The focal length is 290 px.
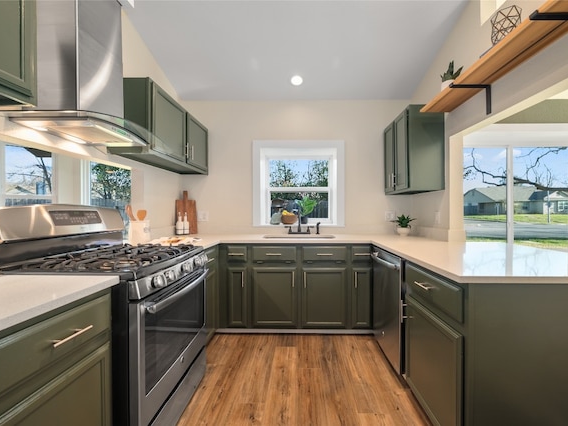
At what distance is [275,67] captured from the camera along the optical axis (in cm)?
303

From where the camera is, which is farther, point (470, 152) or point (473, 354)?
point (470, 152)

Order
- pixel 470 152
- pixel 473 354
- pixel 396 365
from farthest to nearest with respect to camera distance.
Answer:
pixel 470 152 → pixel 396 365 → pixel 473 354

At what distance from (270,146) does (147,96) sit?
1.57 metres

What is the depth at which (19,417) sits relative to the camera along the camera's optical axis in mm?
835

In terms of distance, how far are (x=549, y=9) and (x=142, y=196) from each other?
2.90 m

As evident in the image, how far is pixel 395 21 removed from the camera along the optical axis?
2.48 metres

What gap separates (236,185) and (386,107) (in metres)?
2.02

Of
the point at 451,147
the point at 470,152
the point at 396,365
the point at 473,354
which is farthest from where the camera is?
the point at 470,152

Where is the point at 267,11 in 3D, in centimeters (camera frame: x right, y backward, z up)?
(-13, -248, 171)

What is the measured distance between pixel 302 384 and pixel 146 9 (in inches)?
127

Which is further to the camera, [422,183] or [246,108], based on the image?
[246,108]

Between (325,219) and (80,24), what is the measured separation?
2817mm

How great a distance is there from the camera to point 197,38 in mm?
2751

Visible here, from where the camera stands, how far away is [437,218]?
2767mm

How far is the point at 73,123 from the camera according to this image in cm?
155

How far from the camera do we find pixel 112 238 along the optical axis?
2.13 meters

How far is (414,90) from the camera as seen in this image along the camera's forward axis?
3.23 m

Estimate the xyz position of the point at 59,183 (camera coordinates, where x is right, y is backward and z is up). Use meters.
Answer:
(-2.49, -3.35, 0.33)

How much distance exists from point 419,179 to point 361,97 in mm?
1300

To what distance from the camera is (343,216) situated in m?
3.46

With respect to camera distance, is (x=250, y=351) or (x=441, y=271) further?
(x=250, y=351)

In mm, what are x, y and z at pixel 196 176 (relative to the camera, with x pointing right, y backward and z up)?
(-1039, -3533, 438)
